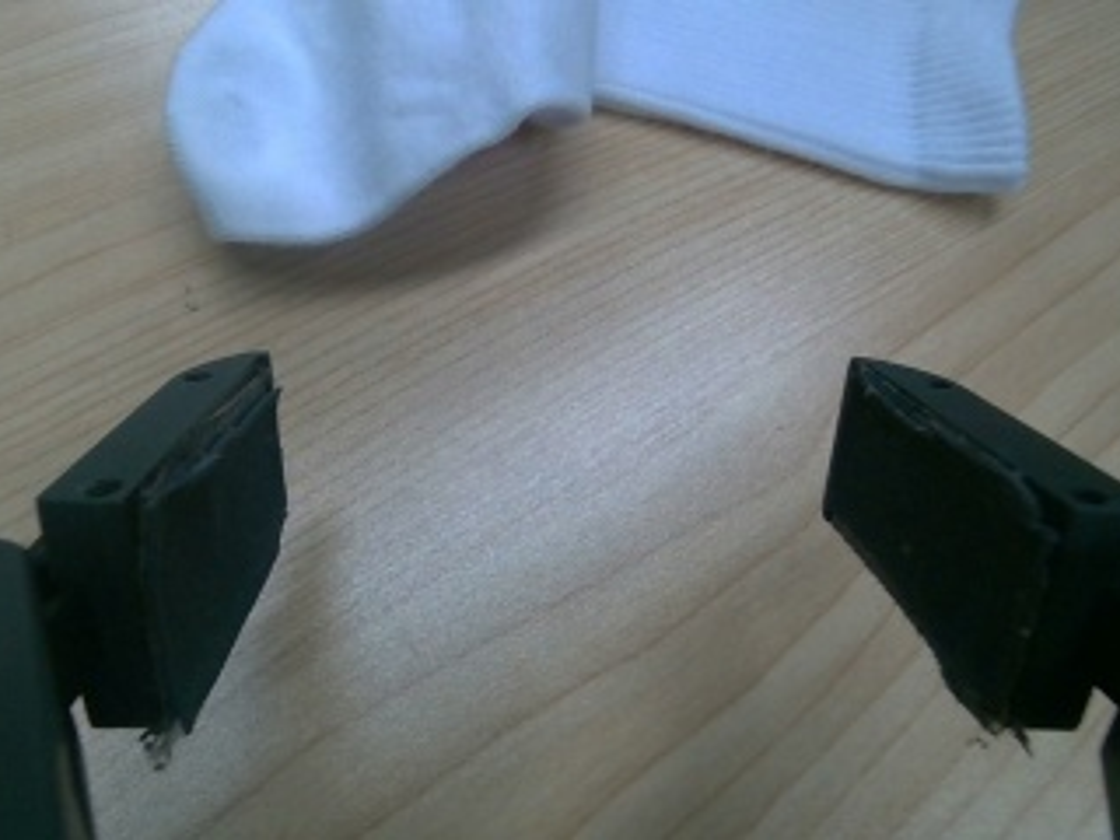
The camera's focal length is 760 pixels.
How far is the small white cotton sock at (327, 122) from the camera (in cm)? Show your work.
True size ≈ 7.6 cm
Edges: (169, 122), (575, 122)
Size in pixels = 575 − 169 = 406 px
Depth = focal length × true size / size in pixels = 760 × 7.6 / 406 = 14.2 cm
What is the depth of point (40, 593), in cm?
6.8
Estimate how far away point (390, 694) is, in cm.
11.3
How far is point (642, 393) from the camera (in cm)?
13.9
